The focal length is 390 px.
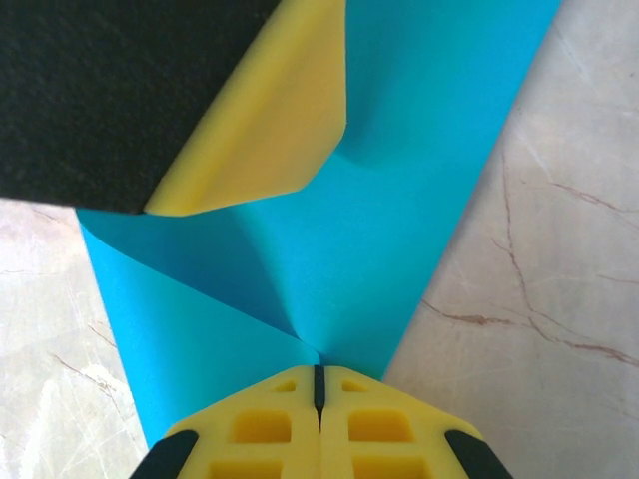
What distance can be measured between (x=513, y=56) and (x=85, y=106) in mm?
75

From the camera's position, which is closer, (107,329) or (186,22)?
(186,22)

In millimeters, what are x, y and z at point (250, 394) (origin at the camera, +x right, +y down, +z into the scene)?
(-12, 30, 75)

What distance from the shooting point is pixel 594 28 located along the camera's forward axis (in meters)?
0.072

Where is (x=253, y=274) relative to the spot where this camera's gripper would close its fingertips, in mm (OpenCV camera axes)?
(-17, -27, 6)

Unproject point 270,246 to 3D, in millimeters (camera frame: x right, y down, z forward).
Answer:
(-11, 1, 97)

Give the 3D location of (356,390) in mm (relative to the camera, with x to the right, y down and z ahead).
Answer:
(8, 30, 78)

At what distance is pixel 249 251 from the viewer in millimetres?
99

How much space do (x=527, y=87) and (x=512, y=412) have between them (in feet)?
0.215

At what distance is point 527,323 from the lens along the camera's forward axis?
78 mm

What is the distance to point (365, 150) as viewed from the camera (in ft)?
0.282

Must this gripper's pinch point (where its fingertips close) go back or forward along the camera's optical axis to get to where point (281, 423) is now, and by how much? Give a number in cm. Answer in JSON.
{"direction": "back", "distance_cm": 2.3}

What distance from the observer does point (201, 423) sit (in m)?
0.065

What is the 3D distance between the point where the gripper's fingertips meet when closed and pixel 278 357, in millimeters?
13

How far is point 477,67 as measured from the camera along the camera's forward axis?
0.255ft

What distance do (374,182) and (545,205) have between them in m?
0.034

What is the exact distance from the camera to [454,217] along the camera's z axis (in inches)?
3.21

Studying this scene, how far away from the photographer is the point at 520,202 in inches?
3.05

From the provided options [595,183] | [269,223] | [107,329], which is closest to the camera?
[595,183]

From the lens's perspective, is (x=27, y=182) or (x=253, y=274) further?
(x=253, y=274)

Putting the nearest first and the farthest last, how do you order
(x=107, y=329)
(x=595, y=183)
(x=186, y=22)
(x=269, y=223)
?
(x=186, y=22) → (x=595, y=183) → (x=269, y=223) → (x=107, y=329)

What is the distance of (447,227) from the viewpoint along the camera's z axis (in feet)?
0.270

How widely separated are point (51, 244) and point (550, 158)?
0.488ft

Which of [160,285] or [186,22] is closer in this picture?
[186,22]

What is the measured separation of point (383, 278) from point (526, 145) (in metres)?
0.039

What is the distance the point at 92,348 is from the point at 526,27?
147mm

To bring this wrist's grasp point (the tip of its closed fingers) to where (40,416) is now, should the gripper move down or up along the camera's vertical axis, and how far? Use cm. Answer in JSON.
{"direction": "down", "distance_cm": 2.8}
